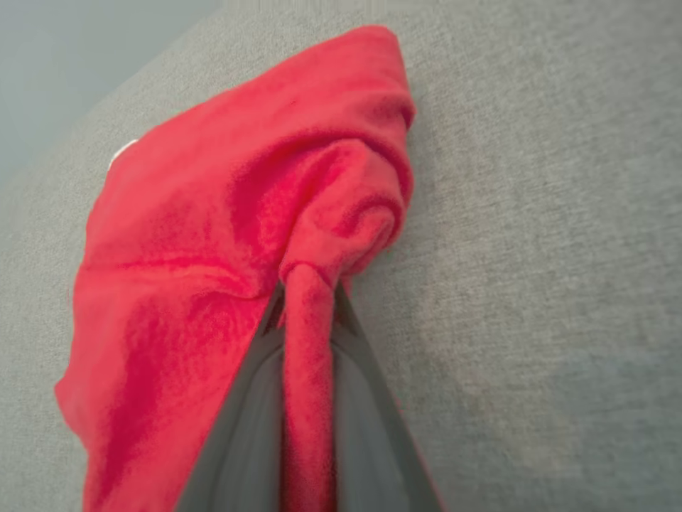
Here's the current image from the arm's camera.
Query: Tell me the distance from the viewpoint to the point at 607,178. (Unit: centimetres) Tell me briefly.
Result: The point at 607,178 is at a depth of 10.6 centimeters.
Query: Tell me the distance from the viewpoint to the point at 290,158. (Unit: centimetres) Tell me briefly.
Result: The point at 290,158 is at a depth of 10.7 centimeters.
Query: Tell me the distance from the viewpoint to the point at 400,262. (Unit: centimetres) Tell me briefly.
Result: The point at 400,262 is at a depth of 12.3 centimeters.
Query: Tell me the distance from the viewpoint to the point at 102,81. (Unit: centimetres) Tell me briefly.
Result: The point at 102,81 is at a depth of 53.2 centimeters.
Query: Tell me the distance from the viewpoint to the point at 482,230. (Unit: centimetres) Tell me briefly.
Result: The point at 482,230 is at a depth of 11.6 centimeters.
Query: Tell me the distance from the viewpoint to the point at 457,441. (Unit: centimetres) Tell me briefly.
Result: The point at 457,441 is at a depth of 10.4 centimeters.
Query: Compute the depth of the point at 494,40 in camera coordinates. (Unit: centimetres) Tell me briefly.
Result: The distance between the lens and the point at 494,40 is 13.2 centimeters.
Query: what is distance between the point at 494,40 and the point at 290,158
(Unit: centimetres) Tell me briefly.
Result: Straight-line distance, the point at 494,40 to the point at 290,158: 9.0 centimeters.
